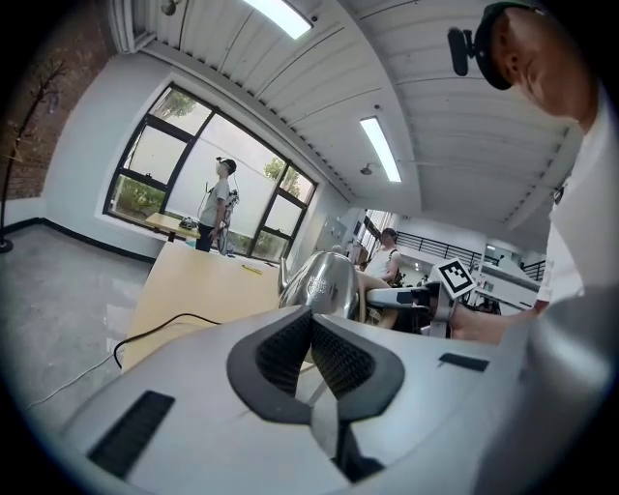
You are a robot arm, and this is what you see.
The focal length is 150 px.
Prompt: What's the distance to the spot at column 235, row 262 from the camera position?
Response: 1.04 m.

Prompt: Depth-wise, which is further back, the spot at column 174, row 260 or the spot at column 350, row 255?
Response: The spot at column 350, row 255.

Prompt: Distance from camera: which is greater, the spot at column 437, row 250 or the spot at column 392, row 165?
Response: The spot at column 437, row 250.

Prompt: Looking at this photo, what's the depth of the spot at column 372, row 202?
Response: 3.56 m.

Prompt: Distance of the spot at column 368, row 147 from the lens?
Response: 1.98 m.

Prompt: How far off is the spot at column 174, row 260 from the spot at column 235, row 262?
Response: 0.46 m.

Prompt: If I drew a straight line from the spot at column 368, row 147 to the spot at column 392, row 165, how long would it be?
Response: 0.60 m.

